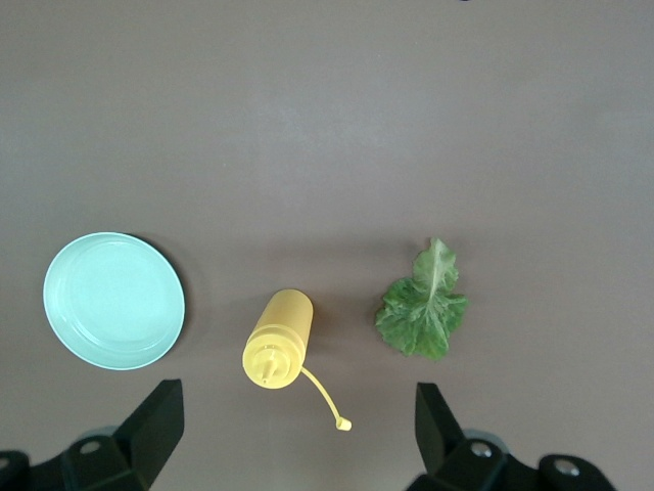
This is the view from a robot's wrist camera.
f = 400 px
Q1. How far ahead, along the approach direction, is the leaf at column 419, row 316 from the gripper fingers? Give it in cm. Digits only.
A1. 37.3

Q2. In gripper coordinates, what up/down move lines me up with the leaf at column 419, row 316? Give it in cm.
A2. down: 8.0

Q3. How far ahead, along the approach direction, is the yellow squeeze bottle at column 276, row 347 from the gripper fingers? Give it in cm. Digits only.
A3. 22.7

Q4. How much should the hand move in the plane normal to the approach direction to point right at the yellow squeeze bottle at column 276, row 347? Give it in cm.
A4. left: 4.0; down: 6.7

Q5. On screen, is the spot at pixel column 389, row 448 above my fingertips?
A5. No

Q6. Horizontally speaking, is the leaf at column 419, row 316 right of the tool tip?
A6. Yes

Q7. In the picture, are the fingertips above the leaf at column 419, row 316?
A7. No

